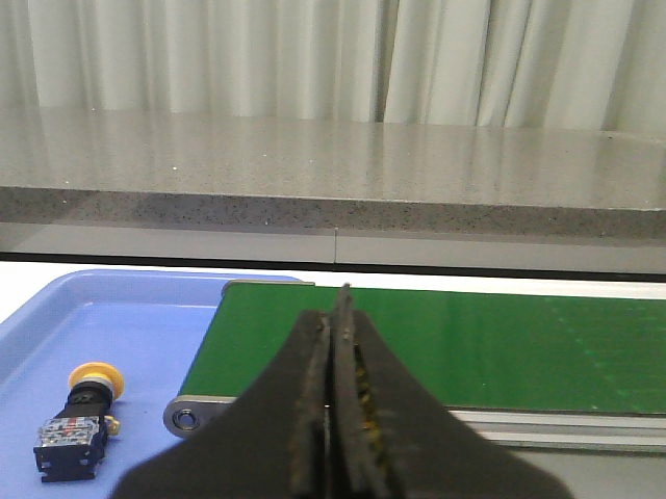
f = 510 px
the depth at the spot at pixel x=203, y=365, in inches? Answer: 13.2 inches
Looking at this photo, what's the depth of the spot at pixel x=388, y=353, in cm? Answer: 9.5 centimeters
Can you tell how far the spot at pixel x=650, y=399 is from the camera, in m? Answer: 0.321 meters
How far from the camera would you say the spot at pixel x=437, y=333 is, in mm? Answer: 384 millimeters
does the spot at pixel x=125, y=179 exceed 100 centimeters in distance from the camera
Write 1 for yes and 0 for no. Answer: 0
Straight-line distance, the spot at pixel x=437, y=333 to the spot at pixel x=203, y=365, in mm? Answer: 171 millimeters
